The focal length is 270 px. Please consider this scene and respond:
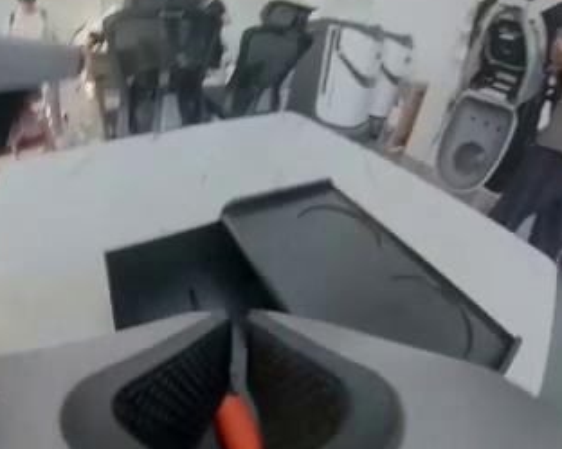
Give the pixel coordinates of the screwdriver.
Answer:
(240,431)

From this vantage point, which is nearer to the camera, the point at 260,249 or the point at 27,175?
the point at 260,249

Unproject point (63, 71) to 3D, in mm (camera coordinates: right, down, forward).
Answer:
(-132, -90, 116)

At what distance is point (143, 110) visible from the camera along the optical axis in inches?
43.32

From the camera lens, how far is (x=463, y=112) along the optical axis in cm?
112.9

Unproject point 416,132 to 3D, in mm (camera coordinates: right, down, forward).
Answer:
(1366, -861, 2484)

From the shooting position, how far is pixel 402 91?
2366mm

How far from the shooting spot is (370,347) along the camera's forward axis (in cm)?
9.3

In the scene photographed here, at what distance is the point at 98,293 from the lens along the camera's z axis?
9.67 inches

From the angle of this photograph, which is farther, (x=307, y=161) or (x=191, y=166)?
(x=307, y=161)

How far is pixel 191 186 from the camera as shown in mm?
402

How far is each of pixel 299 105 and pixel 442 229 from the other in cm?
213.3

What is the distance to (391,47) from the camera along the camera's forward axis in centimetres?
215.9

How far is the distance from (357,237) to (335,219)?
2.9 centimetres

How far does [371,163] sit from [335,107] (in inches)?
72.12

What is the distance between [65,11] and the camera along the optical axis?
10.246 feet

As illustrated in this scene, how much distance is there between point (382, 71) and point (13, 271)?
2.860 m

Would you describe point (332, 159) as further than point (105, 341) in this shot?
Yes
